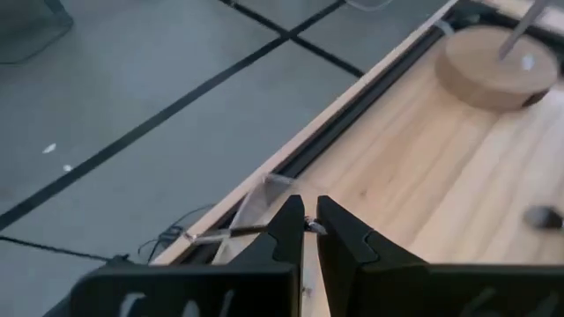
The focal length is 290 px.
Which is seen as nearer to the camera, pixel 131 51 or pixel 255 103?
pixel 255 103

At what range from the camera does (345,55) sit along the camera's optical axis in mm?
1757

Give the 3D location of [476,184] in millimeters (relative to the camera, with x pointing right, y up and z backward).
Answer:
(210, -26, -310)

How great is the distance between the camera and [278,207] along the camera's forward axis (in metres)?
0.297

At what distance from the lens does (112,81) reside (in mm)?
1638

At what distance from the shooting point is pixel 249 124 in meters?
1.464

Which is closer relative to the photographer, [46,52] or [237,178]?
[237,178]

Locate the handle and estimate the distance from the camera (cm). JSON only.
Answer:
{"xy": [220, 233], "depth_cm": 27.1}

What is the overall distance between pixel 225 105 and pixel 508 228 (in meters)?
1.415

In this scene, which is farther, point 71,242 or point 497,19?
point 71,242

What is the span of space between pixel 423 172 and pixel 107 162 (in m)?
1.429

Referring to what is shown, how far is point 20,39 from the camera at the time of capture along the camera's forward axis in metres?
1.840

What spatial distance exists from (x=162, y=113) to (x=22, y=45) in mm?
1174

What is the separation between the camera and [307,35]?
73.38 inches

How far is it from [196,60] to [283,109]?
0.664 m

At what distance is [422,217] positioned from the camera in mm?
291

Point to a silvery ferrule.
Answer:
(310, 226)

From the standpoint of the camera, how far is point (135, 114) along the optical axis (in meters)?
1.502

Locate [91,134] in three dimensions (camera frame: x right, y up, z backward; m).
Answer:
(-0.978, 0.136, -1.433)
